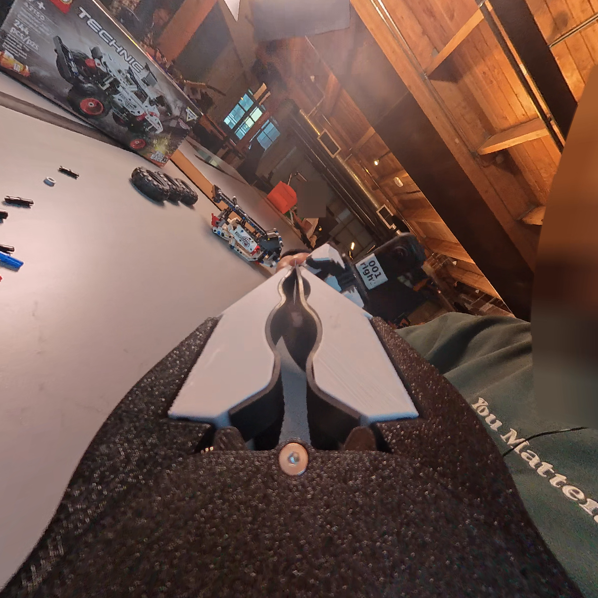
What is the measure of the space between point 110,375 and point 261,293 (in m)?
0.129

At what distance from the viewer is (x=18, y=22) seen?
0.993 feet

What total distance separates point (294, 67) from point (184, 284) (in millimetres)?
6377

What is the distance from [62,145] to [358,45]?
4.748m

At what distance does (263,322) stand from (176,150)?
2.448 ft

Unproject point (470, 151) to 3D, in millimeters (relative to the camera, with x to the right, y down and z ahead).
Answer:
(2402, -2057, 3563)

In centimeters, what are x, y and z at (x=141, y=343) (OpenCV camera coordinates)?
(-12.1, 3.5, 20.1)

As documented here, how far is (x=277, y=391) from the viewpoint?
0.071 metres

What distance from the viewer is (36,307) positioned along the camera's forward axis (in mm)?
159

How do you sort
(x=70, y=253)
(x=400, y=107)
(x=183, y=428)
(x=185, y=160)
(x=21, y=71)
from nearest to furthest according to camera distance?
(x=183, y=428) → (x=70, y=253) → (x=21, y=71) → (x=185, y=160) → (x=400, y=107)

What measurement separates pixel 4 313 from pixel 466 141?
470.8 centimetres

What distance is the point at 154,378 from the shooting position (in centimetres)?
7.4

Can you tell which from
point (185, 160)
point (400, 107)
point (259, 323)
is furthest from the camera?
point (400, 107)

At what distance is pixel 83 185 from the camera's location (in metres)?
0.288

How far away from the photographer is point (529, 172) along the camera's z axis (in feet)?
11.118

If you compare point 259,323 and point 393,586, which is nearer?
point 393,586

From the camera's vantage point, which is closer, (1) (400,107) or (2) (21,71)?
(2) (21,71)

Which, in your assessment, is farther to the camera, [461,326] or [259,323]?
[461,326]

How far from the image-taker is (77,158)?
0.318 m

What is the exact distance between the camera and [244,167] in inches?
126.78

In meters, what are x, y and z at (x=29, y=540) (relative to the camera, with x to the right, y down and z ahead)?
(-0.102, 0.091, 0.099)

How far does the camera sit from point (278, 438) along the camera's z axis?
0.792 feet

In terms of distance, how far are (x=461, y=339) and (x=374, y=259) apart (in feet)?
0.691
